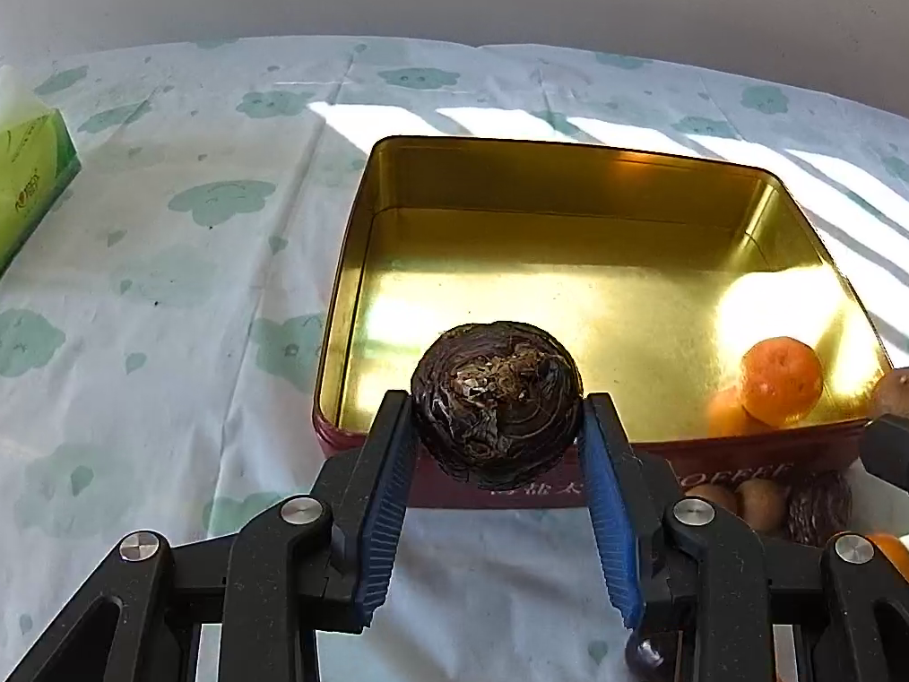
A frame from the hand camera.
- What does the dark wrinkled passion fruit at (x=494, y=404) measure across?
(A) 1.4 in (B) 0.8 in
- A
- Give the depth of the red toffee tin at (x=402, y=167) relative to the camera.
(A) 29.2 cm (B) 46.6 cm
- A
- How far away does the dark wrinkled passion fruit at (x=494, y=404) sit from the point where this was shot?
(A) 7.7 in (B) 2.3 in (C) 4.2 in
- C
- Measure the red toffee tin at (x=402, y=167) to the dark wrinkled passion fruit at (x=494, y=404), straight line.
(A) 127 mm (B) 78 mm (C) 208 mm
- C
